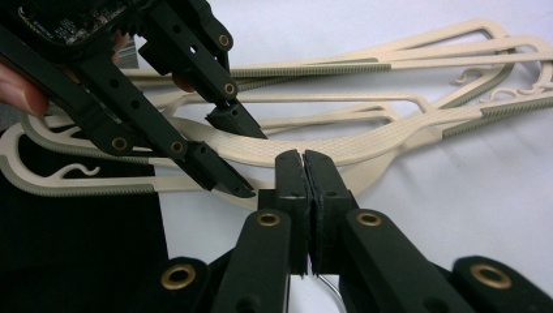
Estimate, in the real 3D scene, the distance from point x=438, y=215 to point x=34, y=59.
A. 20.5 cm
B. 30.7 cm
A
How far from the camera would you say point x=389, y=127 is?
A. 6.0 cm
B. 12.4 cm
B
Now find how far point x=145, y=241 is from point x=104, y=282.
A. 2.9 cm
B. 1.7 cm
A
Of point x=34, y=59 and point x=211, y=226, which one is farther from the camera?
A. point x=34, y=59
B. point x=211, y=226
B
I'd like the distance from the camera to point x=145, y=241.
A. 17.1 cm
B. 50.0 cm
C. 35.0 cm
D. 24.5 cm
A
